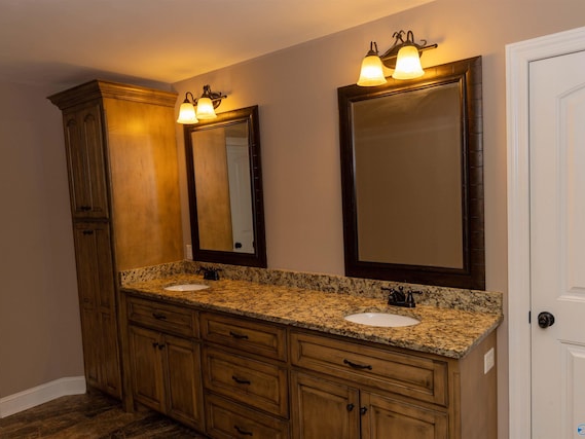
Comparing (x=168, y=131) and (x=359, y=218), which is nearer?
(x=359, y=218)

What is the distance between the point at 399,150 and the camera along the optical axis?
233cm

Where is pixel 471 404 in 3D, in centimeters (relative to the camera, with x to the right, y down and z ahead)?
(73, 76, 182)

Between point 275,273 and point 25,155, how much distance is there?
2084 mm

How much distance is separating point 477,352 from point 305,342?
762mm

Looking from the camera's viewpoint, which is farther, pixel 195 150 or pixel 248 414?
pixel 195 150

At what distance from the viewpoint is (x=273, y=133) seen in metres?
2.88

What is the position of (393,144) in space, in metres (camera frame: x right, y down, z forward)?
(0.53, -0.40, 2.34)

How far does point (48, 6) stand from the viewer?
2.03 meters

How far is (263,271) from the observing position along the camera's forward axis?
9.85 ft

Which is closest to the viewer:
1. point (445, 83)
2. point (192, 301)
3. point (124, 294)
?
point (445, 83)

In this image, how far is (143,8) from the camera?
2.10 m

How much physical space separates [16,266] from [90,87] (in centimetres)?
144

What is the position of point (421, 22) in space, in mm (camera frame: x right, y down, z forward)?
(640, -983, 2209)

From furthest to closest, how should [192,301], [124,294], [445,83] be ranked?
1. [124,294]
2. [192,301]
3. [445,83]

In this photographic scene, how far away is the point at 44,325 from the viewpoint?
3.42 meters

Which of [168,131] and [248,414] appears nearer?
[248,414]

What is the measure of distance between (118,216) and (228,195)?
77cm

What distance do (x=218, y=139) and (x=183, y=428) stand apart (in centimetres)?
198

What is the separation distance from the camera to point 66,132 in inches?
131

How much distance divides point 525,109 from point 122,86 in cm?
250

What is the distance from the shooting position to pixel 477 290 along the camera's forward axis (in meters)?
2.12

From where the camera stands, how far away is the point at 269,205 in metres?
2.96
